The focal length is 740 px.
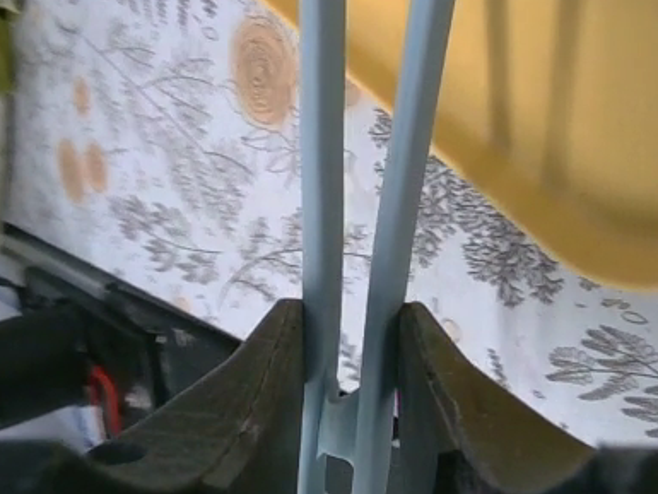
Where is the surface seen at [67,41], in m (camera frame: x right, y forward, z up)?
(-0.141, 0.401, 0.111)

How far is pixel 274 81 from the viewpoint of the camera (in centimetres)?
26.2

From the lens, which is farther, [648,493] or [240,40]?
[240,40]

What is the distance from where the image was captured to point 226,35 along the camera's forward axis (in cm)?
27.9

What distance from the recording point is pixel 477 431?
8.2 centimetres

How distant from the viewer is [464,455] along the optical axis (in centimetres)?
7.2

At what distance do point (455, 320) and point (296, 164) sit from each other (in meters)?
0.086

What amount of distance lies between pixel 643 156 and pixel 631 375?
0.054m

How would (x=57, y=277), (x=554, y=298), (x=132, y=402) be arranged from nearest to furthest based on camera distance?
(x=554, y=298) < (x=132, y=402) < (x=57, y=277)

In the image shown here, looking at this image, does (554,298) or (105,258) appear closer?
(554,298)

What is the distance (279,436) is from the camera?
8.2 centimetres

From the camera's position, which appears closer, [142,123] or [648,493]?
[648,493]

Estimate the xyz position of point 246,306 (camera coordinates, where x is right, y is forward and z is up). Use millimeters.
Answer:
(-34, 312, -25)

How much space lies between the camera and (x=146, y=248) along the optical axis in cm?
38.1

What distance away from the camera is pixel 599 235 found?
0.554 feet

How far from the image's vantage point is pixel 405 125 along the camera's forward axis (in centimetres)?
13.2

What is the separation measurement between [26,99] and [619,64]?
411 mm

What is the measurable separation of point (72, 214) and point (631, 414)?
0.364 m

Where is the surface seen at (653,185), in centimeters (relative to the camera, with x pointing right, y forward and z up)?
(7.0, 15.7, 1.3)

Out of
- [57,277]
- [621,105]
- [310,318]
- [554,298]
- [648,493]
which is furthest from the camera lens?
[57,277]

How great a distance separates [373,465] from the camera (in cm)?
14.0

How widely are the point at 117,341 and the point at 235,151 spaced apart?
170 millimetres

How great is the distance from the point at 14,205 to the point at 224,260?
0.961 ft
